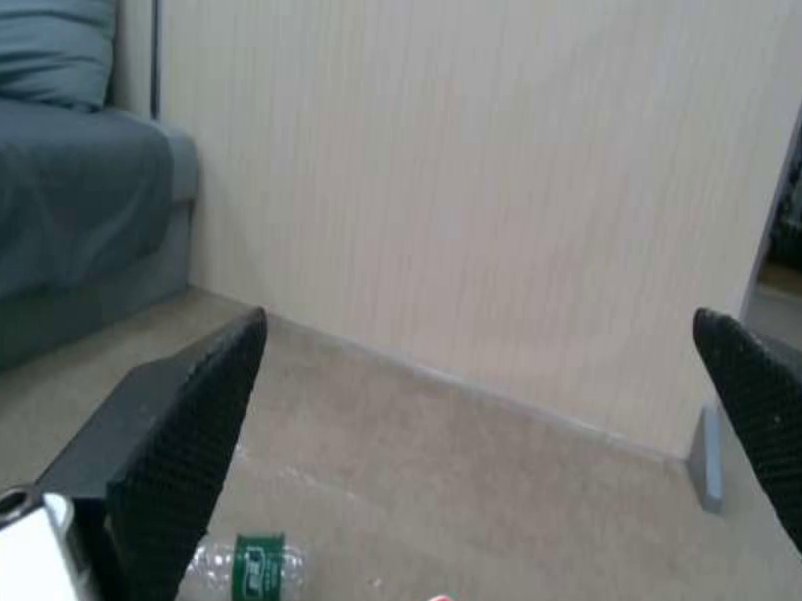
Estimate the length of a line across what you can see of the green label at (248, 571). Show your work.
Real span: about 5.2 cm
Opposite edges: (232, 571), (280, 571)
Apparent span = 280 - 232 = 48 px
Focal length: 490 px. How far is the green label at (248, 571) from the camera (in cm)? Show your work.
Depth = focal length * real span / apparent span = 490 * 5.2 / 48 = 53.1 cm
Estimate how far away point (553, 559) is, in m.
0.744
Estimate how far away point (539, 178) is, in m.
1.024
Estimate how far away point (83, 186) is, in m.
0.844
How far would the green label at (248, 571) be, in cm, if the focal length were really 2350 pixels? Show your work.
Depth = focal length * real span / apparent span = 2350 * 5.2 / 48 = 254.6 cm
